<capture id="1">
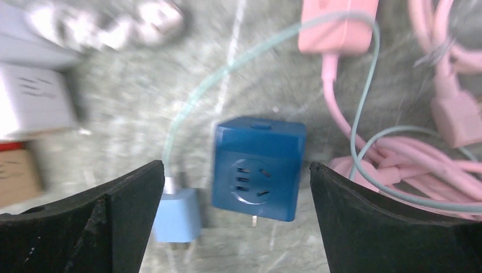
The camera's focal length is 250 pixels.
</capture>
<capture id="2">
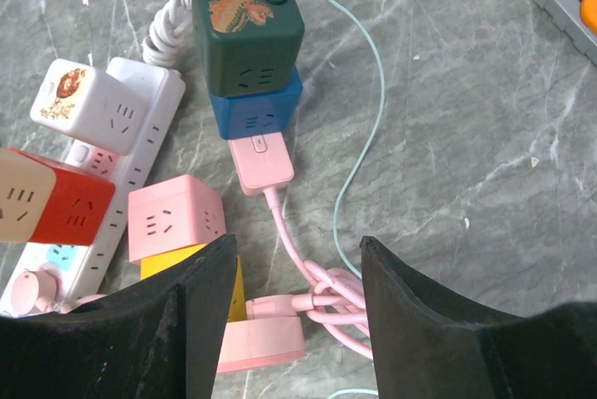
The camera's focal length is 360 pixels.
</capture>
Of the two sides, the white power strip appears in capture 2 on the left.
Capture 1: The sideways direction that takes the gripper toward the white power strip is left.
